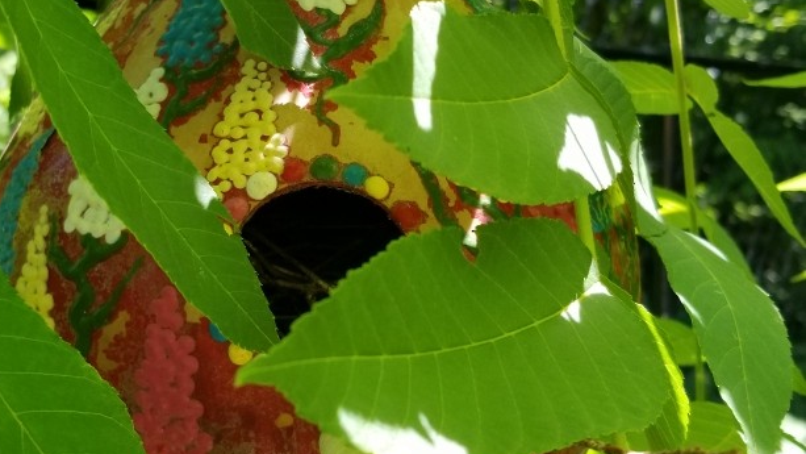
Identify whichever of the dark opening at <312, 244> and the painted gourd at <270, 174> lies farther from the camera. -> The dark opening.
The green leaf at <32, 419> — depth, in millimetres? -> Roughly 358 millimetres.
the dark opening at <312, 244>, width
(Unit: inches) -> Roughly 1.6 inches.
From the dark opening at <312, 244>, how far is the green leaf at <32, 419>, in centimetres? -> Roughly 19.6 centimetres.
